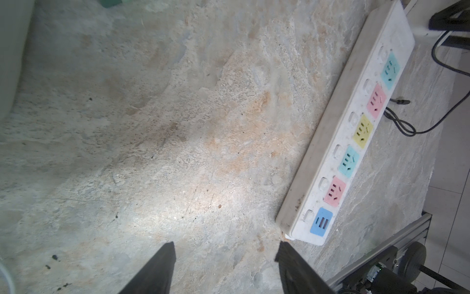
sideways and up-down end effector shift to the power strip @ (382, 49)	20.1 cm right, 10.5 cm up
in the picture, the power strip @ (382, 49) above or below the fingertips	above
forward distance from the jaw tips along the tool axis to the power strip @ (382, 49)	18.6 cm
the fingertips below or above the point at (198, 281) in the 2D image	above
